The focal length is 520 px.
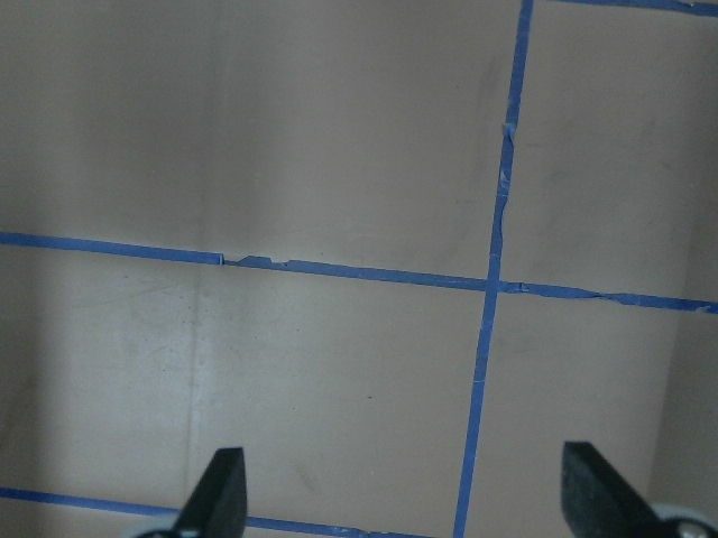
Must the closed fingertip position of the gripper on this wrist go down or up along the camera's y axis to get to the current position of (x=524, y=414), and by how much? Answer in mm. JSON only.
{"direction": "down", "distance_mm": 71}

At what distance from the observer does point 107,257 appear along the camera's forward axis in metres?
0.453

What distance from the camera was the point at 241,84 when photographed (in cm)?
43.3

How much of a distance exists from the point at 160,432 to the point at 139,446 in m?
0.025

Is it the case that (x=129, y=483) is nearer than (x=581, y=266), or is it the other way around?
(x=581, y=266)

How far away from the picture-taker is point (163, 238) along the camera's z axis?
45.0 centimetres

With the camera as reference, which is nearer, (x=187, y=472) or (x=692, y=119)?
(x=692, y=119)

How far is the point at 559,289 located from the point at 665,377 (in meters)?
0.122

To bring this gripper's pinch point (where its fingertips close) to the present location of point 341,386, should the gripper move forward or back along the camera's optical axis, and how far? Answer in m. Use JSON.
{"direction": "forward", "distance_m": 0.300}

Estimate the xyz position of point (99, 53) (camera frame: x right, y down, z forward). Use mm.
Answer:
(-224, -179, 434)

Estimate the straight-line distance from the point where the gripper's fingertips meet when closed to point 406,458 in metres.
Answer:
0.327

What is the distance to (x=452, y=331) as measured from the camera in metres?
0.451

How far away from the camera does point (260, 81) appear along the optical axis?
0.432 metres

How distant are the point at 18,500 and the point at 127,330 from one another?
0.657ft

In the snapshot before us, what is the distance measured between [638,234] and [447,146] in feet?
0.585

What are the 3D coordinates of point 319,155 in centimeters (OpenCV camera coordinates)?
(-3.9, -9.3, 43.7)

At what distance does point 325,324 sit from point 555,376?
0.675 feet

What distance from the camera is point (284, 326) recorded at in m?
0.455

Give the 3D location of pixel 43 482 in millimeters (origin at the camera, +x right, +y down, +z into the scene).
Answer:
(-300, 202, 479)

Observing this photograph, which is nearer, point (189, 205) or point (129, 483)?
point (189, 205)

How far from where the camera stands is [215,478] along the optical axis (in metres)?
0.127

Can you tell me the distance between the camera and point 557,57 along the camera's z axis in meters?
0.422

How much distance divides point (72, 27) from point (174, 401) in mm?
333

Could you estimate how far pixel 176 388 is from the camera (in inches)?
18.28

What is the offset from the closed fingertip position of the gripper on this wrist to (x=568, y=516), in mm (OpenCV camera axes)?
(45, 9, -17)
